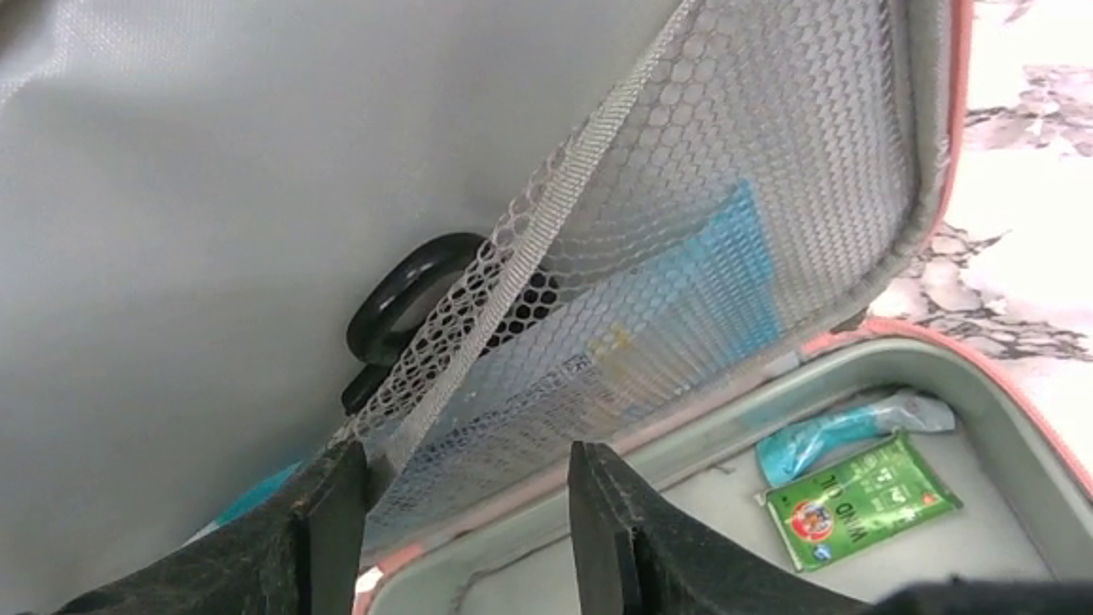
closer to viewer the lid near (x=169, y=167) vs the green sachet near (x=859, y=502): The lid.
the green sachet near (x=859, y=502) measured width: 32 mm.
the scissors near (x=413, y=286) depth (from camera): 124 mm.
the green sachet near (x=859, y=502) overall length: 60 mm.
estimated 3D distance, the lid near (x=169, y=167) to the scissors near (x=413, y=286): 42 mm.
